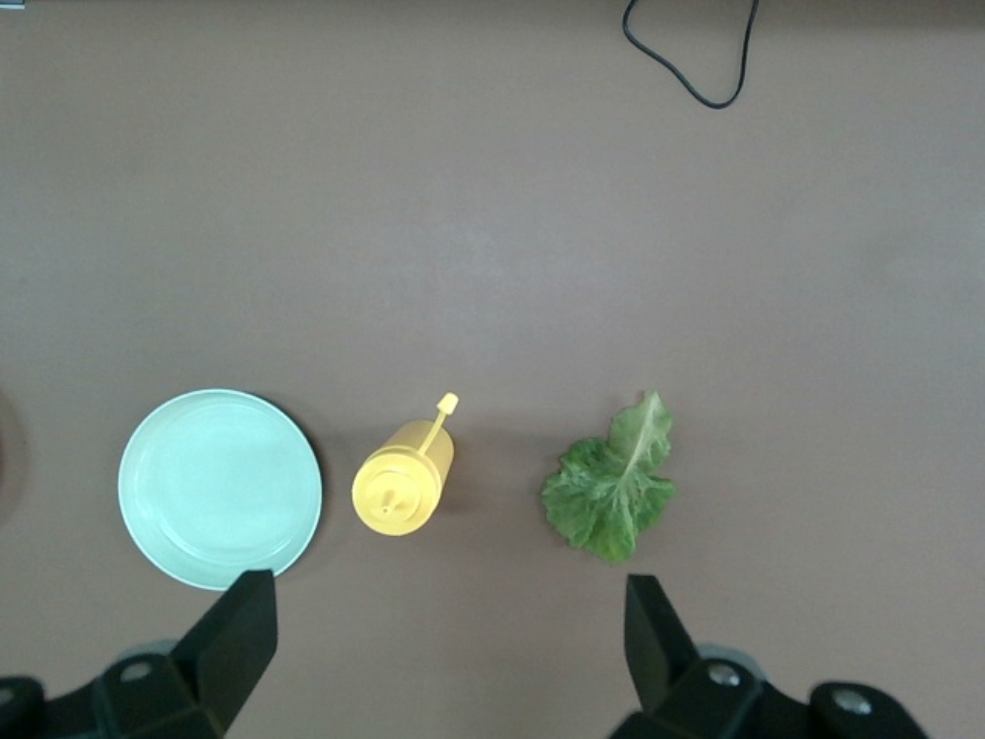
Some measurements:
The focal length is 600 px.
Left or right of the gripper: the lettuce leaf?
right
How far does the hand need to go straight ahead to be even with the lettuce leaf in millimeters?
404
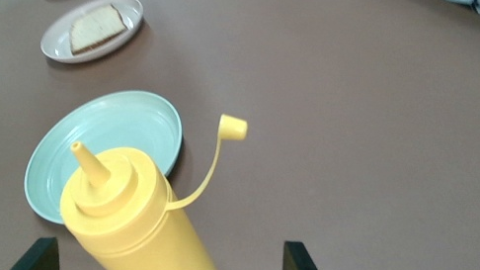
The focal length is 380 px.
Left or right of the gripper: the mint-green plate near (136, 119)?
left
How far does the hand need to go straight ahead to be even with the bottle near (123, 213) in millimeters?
39
